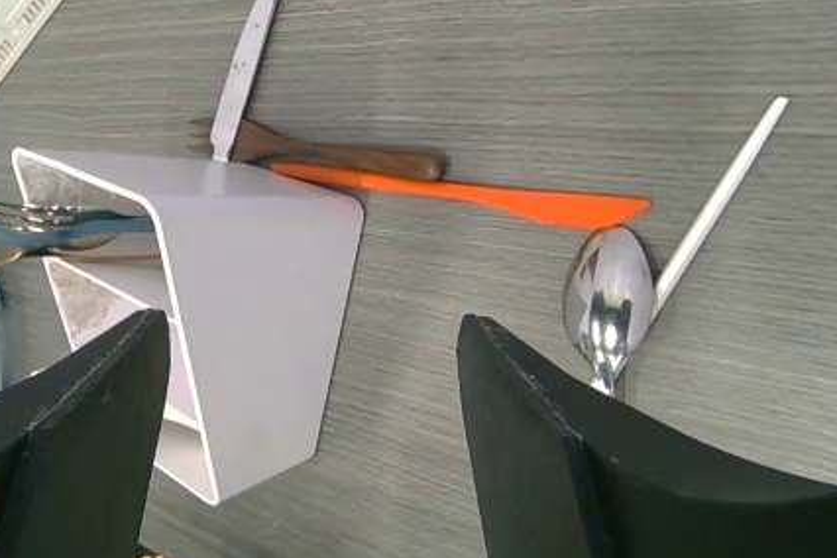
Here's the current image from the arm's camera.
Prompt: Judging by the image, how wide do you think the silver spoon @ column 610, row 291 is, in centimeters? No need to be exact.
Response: 3 cm

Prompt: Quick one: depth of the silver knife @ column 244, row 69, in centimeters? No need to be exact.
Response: 41 cm

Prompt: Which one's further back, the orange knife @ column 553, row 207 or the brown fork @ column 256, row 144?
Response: the brown fork

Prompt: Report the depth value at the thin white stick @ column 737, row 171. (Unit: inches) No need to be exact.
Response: 11 in

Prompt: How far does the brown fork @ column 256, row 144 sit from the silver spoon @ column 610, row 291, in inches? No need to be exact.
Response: 8 in

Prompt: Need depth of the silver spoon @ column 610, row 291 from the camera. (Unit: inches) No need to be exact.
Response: 12 in

